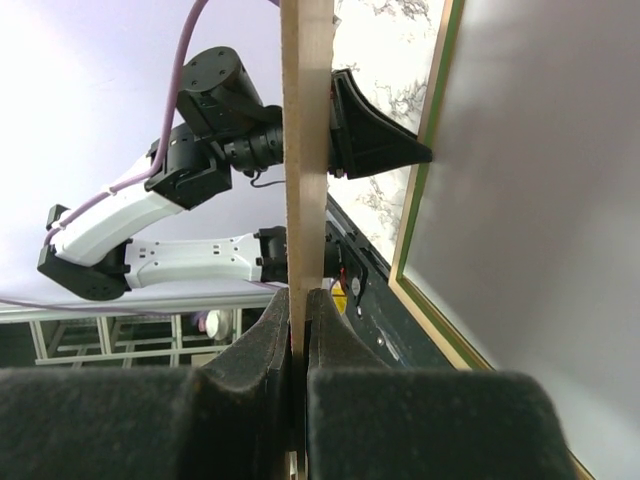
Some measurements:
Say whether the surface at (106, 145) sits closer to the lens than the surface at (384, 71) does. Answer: nope
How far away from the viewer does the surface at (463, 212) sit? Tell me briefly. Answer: Approximately 36.4 cm.
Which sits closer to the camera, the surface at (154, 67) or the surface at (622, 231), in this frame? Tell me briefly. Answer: The nearer one is the surface at (622, 231).
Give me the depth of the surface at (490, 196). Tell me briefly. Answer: Somewhere near 33.1 cm.
